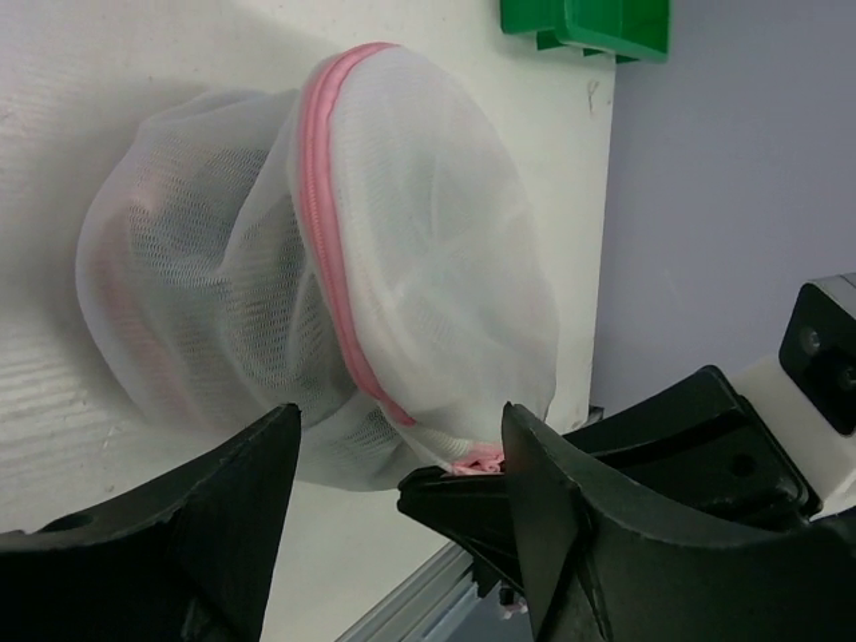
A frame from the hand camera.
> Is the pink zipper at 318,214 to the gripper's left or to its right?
left
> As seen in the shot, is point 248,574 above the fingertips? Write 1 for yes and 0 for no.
0
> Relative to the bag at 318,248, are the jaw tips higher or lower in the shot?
lower
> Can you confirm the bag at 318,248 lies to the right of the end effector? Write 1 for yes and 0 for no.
0
